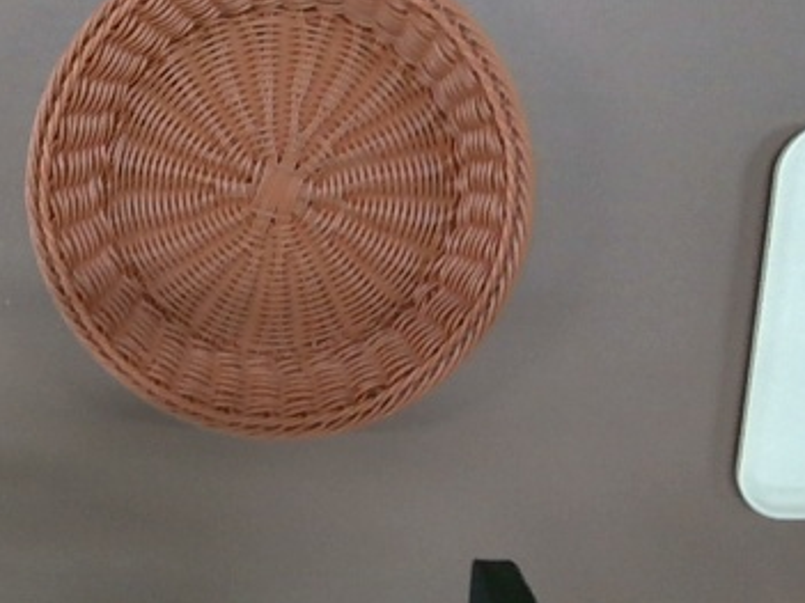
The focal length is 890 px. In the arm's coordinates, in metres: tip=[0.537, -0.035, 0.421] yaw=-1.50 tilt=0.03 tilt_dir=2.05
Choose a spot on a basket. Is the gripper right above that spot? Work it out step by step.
Basket: at (283, 182)
Going straight down, the gripper lands at: (277, 255)
Gap right in the image ≈ 0.004 m
Gap up in the image ≈ 0.046 m
Image right, in the arm's axes = (cos(yaw), sin(yaw)) = (cos(-1.50), sin(-1.50)) = (0.071, -0.997)
Image up, in the arm's axes = (-sin(yaw), cos(yaw)) = (0.997, 0.071)
Move = gap right × image right + gap up × image up = 0.004 × (0.071, -0.997) + 0.046 × (0.997, 0.071) = (0.046, -0.001) m
Target = tip + move = (0.537, -0.035) + (0.046, -0.001) = (0.583, -0.036) m
Length of the move = √(0.046² + (-0.001)²) = 0.046 m
Lined up (within 0.02 m)? 0.046 ≥ 0.02, so no
